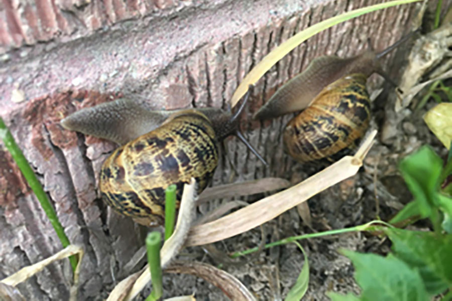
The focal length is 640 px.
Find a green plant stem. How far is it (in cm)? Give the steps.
Location: (313, 235)
Endpoints: (230, 256), (390, 224)
Apparent size = sqrt((390 - 230)^2 + (256 - 224)^2) = 163 px
Real size ≈ 4.3 cm
Distance from the camera = focal length * real size / apparent size = 640 * 4.3 / 163 = 16.9 cm
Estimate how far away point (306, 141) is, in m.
0.192
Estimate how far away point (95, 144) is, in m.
0.171
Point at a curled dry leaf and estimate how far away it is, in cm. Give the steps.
Location: (278, 201)
Endpoints: (187, 245), (375, 133)
Apparent size = sqrt((375 - 187)^2 + (245 - 133)^2) = 219 px
Real size ≈ 5.4 cm
Distance from the camera = focal length * real size / apparent size = 640 * 5.4 / 219 = 15.8 cm
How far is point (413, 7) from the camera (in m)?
0.203
